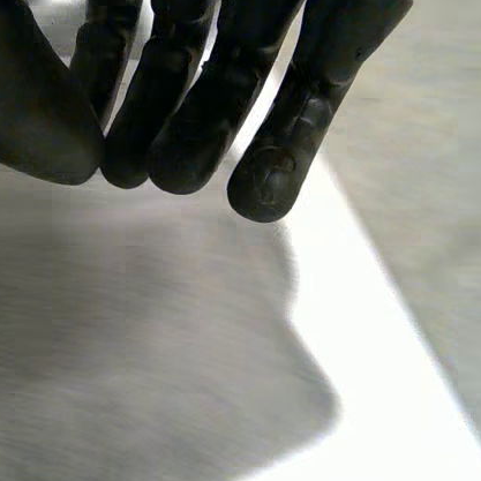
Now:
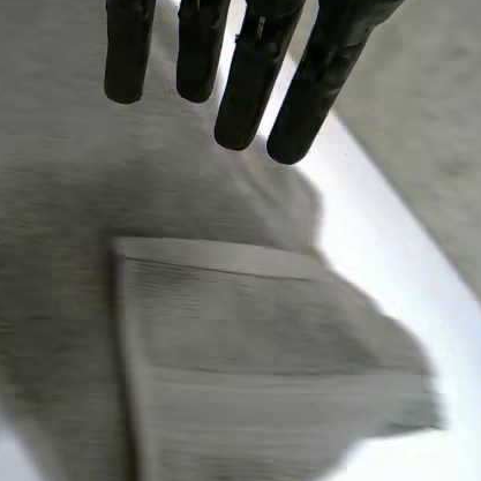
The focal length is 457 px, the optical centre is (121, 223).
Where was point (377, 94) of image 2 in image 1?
[450, 290]
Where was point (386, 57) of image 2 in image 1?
[466, 254]
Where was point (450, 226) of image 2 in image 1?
out of view
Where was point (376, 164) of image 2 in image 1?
[439, 366]
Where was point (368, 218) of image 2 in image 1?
[436, 452]
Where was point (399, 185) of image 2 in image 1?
[465, 397]
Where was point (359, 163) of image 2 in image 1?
[423, 366]
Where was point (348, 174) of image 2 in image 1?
[414, 386]
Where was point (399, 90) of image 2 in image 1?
[477, 294]
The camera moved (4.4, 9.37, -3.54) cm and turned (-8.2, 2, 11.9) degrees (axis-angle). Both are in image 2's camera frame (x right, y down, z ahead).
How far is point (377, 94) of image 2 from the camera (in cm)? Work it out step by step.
Match in image 1: (450, 290)
Lens distortion: too large to triangulate
Depth by eye ≈ 61.2 cm
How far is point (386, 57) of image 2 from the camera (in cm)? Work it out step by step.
Match in image 1: (466, 254)
Lens distortion: too large to triangulate
Depth by eye ≈ 59.9 cm
